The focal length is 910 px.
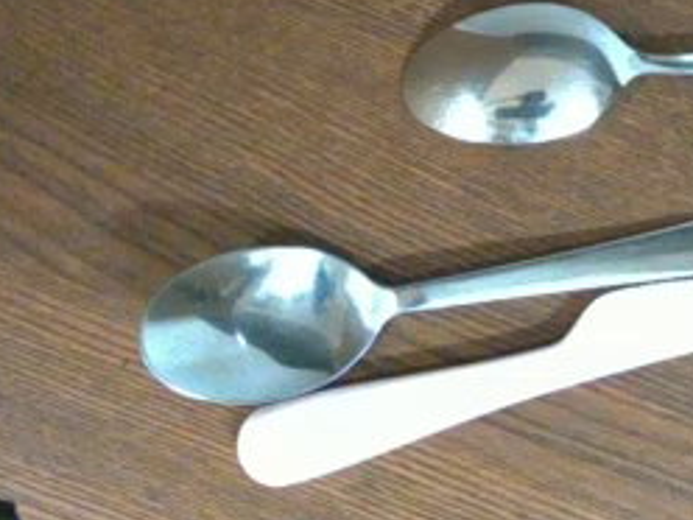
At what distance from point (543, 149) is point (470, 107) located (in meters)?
0.03

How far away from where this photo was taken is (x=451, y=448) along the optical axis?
260 millimetres

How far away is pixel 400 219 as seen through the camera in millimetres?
267

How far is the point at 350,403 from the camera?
258 millimetres

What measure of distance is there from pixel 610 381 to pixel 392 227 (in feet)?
0.26

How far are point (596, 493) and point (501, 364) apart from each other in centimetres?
4.6

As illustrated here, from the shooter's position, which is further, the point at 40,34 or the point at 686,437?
the point at 40,34

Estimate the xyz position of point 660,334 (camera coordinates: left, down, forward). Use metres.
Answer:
(-0.092, 0.022, 0.257)

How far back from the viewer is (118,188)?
0.891 feet

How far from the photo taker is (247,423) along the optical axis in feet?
0.85

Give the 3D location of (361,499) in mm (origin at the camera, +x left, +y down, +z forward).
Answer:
(-5, 67, 260)

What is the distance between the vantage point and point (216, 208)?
270 mm

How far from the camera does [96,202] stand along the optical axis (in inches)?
10.69

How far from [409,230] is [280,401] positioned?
60mm

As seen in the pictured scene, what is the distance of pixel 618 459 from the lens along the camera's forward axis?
257mm

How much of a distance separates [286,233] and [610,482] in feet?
0.39

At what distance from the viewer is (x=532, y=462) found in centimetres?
25.8

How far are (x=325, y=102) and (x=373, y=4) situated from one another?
34 mm

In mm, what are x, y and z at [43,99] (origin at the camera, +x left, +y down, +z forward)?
(87, -47, 275)
